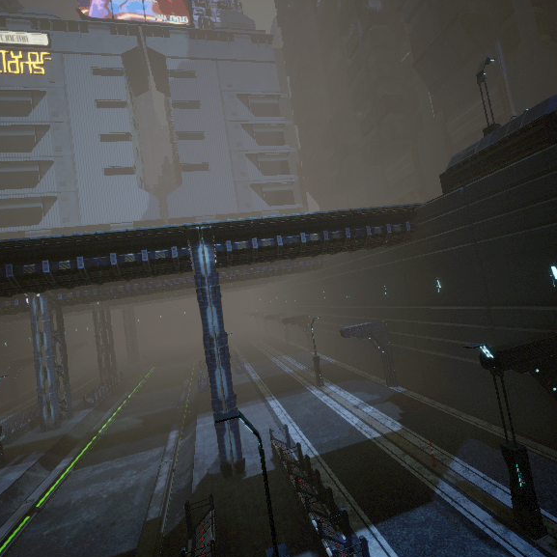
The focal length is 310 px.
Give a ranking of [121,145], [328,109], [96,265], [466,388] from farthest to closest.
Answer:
[328,109]
[121,145]
[466,388]
[96,265]

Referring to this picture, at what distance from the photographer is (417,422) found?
17.0m

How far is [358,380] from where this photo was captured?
84.6ft

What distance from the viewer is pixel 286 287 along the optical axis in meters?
50.0

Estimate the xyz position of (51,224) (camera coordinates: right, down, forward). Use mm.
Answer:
(-36033, -8708, 49972)

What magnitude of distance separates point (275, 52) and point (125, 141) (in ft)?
123

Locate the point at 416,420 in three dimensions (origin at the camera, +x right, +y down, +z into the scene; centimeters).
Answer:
(772, 787, 1725)

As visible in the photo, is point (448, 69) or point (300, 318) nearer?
point (448, 69)

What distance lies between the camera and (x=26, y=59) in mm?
51072

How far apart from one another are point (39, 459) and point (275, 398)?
633 inches

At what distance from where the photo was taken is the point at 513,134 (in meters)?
12.8

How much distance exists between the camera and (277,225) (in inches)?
637

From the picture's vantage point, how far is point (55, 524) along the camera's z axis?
51.0ft

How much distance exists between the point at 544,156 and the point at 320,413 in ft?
58.4

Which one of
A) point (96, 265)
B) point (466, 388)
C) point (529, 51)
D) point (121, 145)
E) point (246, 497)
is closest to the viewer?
point (246, 497)

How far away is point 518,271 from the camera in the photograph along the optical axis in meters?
13.1

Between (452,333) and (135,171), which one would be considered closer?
(452,333)

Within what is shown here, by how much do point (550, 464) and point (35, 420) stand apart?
120ft

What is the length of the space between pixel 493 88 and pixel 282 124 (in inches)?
1613

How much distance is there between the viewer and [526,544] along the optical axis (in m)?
8.84

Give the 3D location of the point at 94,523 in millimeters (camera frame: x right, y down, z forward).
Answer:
(-8604, 11449, 15084)

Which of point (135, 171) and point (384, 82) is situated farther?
point (135, 171)

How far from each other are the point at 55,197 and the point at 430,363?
5858cm
